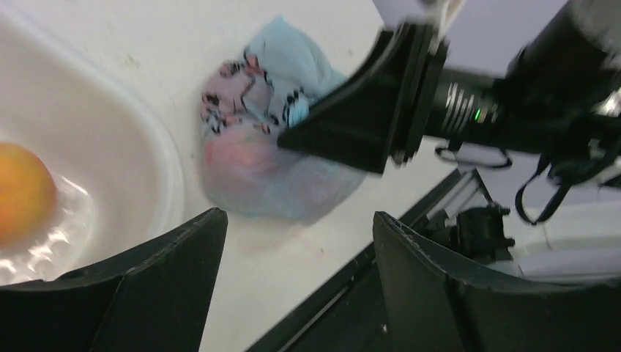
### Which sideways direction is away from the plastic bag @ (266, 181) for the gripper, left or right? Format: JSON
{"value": "right"}

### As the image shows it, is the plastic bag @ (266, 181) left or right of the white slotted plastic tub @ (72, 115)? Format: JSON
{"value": "right"}

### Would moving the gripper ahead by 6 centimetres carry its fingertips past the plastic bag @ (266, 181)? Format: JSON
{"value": false}

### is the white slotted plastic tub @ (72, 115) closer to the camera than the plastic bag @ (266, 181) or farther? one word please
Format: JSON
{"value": "closer"}

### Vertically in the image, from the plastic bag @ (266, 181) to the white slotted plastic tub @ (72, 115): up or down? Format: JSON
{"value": "up"}

